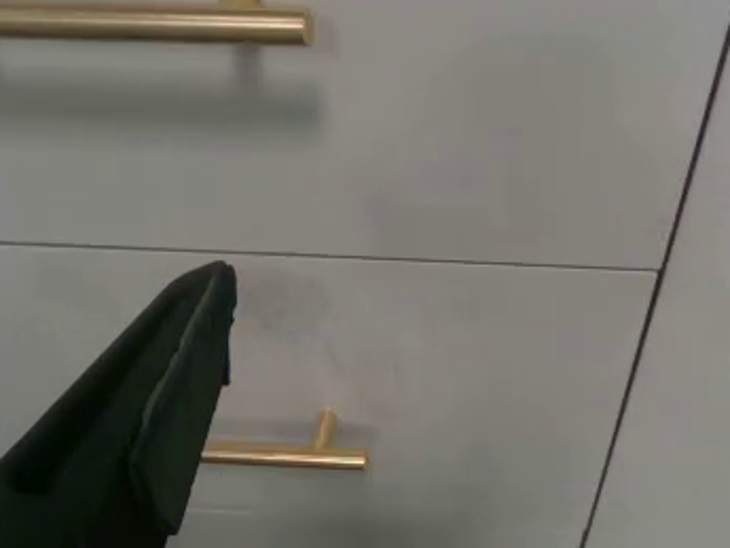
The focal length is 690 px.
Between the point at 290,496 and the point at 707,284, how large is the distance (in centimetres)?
30.2

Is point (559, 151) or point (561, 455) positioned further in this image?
point (561, 455)

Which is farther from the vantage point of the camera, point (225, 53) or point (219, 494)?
point (219, 494)

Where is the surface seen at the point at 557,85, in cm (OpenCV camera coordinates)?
(7.1, -6.9, 25.0)

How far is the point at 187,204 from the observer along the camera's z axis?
309mm

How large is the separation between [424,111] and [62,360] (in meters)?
0.25

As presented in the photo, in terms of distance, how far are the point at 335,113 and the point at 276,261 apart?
8.3 centimetres

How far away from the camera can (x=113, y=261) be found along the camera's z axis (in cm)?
33.7

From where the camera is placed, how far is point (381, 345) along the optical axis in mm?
353

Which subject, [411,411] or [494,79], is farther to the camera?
[411,411]

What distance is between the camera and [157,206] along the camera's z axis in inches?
12.29

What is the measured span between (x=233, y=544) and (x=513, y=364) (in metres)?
0.30

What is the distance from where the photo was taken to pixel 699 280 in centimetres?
30.0

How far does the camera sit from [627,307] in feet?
1.03

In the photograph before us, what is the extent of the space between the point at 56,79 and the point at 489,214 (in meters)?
0.17

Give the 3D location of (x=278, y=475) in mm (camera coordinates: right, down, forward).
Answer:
(-54, 129, 447)

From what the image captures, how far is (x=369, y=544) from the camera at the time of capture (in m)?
0.51

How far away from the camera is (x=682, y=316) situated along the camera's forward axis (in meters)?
0.32

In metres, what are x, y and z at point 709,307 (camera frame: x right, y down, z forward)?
(0.163, 0.016, 0.309)

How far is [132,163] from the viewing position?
298mm

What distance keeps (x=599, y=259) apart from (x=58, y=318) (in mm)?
269
